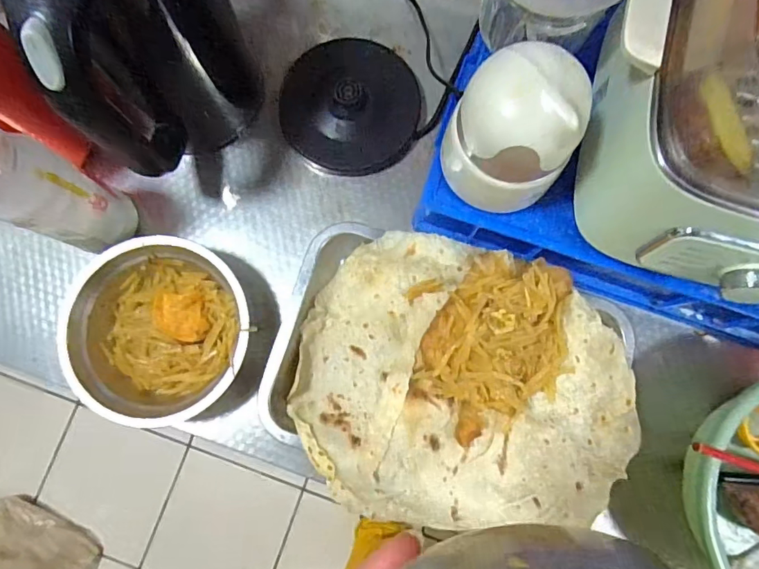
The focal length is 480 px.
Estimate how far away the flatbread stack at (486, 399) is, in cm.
44.1
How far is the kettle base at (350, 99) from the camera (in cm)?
49.1
